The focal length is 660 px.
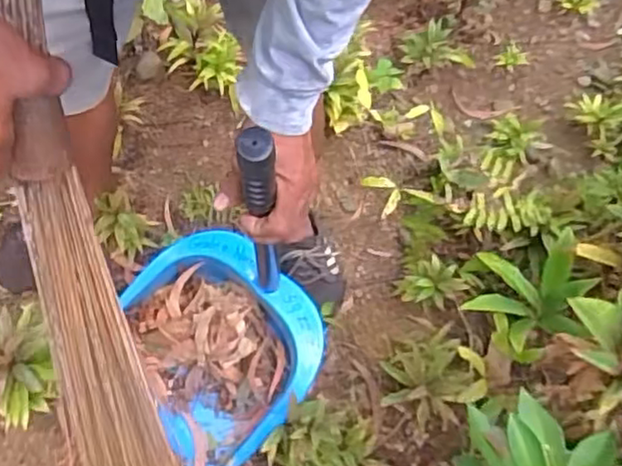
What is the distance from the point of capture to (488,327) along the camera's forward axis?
3.735ft

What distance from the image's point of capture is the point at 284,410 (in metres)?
0.961

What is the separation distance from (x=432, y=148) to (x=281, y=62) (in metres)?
0.804

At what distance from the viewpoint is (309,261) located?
3.586ft

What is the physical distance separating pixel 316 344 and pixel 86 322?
45.5cm

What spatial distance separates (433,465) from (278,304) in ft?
1.088

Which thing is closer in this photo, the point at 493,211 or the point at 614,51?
the point at 493,211

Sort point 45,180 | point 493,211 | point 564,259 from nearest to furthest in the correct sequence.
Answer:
1. point 45,180
2. point 564,259
3. point 493,211

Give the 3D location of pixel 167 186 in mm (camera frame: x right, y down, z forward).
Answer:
(-259, -84, 1169)

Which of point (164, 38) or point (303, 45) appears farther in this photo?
point (164, 38)

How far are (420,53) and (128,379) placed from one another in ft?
2.943

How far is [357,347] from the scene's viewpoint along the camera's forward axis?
1.110 metres

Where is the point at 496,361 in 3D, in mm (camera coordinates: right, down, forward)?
(279, 192, 1106)

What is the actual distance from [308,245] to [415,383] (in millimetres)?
269

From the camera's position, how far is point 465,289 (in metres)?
1.128

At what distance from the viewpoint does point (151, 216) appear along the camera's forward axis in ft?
3.721

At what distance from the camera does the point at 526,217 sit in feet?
3.550

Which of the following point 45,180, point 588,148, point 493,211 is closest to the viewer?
point 45,180

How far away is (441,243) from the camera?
3.836 ft

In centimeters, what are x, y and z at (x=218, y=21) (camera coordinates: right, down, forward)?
(-17.4, -39.8, 120.2)

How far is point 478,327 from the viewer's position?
114.9 cm

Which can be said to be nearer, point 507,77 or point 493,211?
point 493,211

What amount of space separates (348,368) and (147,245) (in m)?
0.372
